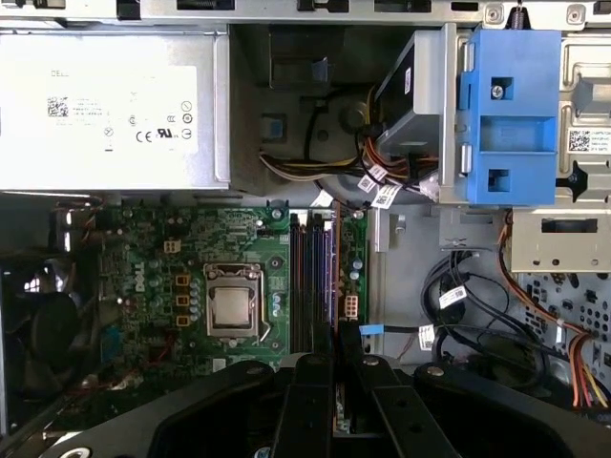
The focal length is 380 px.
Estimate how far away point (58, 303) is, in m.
0.24
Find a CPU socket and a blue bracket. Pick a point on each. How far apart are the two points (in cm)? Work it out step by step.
CPU socket: at (234, 285), depth ≈ 33.4 cm
Blue bracket: at (510, 86), depth ≈ 17.9 cm
Offset across the image ≈ 19.9 cm
Depth offset = 33.4 − 17.9 = 15.5 cm
Distance = √(offset across the image² + depth offset²) = √(19.9² + 15.5²) = 25.2 cm
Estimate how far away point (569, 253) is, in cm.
19.0
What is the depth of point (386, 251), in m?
0.34
